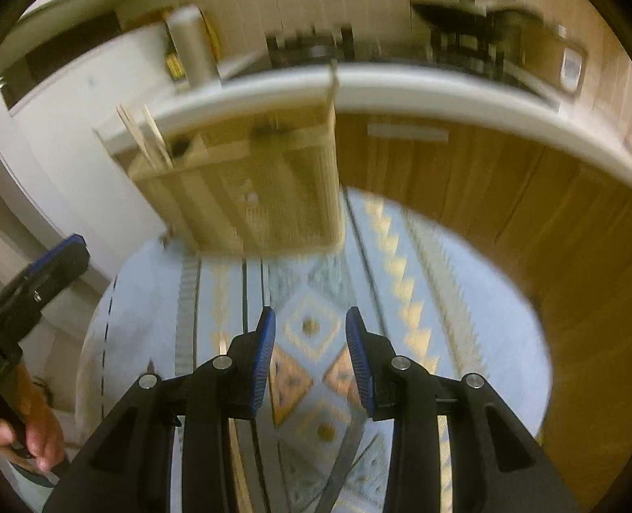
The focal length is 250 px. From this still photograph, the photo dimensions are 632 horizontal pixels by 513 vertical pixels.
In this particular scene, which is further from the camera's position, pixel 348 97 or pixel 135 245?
pixel 135 245

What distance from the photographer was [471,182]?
436mm

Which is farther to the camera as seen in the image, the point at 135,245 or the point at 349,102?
the point at 135,245

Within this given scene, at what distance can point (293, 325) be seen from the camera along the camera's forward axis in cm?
23.6

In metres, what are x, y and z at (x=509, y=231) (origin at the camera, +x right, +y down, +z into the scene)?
(0.514, -0.066, 0.520)

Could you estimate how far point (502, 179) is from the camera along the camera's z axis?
1.331 feet

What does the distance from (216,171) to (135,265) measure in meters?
0.26

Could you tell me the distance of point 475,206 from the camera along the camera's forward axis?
0.49m

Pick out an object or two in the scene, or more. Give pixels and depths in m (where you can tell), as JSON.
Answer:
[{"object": "chopsticks", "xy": [157, 135], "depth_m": 0.205}, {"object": "wooden stick", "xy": [239, 472]}, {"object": "metal utensil handle", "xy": [342, 460], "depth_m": 0.163}, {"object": "cloth", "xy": [480, 320], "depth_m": 0.207}]

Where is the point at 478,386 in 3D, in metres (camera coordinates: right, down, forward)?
(0.053, 0.042, 0.061)

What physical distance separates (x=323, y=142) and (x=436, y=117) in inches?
11.81

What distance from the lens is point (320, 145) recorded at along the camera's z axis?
0.515 feet

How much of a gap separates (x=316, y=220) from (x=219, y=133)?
0.428ft

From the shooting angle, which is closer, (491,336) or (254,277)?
(491,336)

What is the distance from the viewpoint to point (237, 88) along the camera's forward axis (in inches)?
13.92

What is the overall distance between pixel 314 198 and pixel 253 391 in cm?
16.2

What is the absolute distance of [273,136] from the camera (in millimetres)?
151

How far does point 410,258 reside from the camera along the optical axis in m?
0.25
